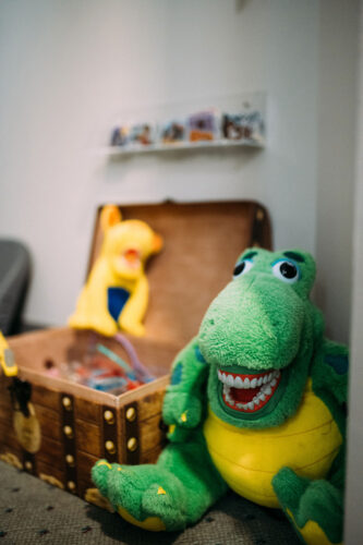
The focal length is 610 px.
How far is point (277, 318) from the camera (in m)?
1.205
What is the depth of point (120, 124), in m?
1.894
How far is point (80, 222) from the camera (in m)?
2.053
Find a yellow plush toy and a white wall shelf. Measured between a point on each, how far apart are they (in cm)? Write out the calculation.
Yellow plush toy: pixel (118, 278), depth ≈ 179.5 cm
White wall shelf: pixel (183, 146), depth ≈ 173.9 cm
Offset across the image ≈ 42.2 cm
Depth offset = 179.5 − 173.9 = 5.6 cm
Distance = √(offset across the image² + depth offset²) = √(42.2² + 5.6²) = 42.6 cm
